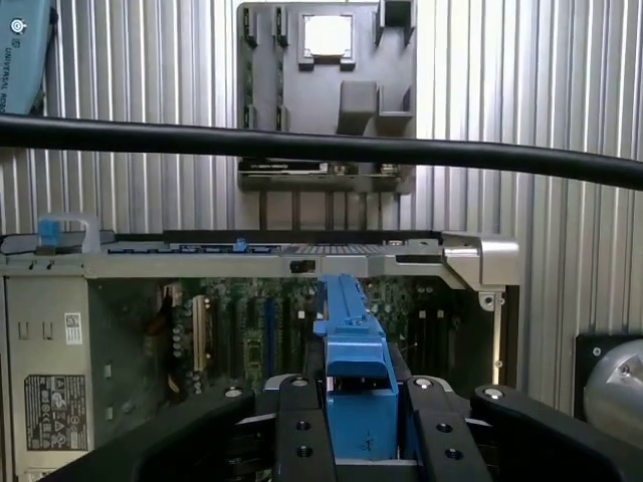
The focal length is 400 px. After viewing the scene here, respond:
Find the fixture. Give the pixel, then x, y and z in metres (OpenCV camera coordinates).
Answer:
(322, 110), at (0.001, -0.156, 0.457)

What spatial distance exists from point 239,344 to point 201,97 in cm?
29.6

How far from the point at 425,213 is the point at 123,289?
0.337 metres

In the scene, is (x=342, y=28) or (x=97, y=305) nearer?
(x=97, y=305)

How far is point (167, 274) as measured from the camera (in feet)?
1.011

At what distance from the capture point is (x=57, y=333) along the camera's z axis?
1.039ft

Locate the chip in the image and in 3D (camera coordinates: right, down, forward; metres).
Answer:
(330, 35), at (0.010, -0.234, 0.438)

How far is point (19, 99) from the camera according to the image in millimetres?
442

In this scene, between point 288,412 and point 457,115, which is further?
point 457,115

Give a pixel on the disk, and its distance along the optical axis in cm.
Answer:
(348, 331), 13.0 cm

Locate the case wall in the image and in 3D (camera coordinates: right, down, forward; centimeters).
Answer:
(300,256), at (-1.6, 0.9, 30.9)

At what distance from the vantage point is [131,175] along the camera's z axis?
0.474m

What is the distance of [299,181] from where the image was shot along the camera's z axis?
18.38 inches

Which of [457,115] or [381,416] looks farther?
[457,115]

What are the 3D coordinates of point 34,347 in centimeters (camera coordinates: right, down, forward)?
(-23.3, 8.3, 31.8)

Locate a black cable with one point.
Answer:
[322, 150]

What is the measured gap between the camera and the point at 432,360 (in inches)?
18.22

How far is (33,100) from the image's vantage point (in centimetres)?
45.1

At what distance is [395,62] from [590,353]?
1.382 feet

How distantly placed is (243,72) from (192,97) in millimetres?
76

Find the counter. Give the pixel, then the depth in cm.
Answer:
(563, 100), 46.3 cm

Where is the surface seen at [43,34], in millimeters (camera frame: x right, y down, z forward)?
(-312, -237, 439)

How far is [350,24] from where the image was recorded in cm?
43.8
